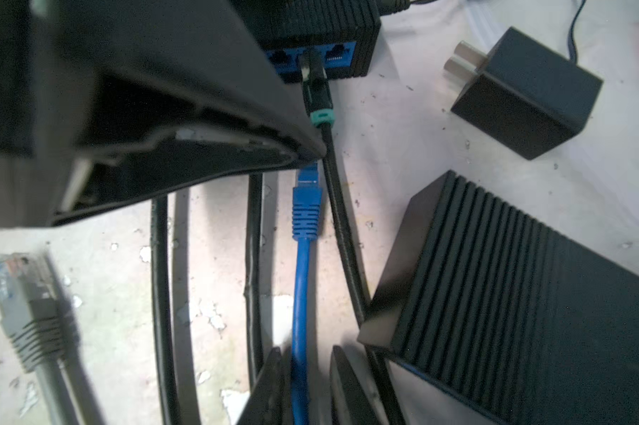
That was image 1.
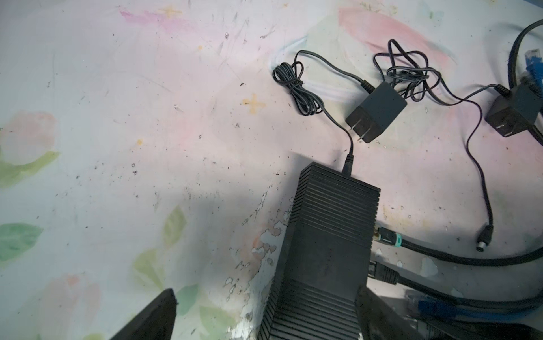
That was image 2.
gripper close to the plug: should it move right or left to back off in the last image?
left
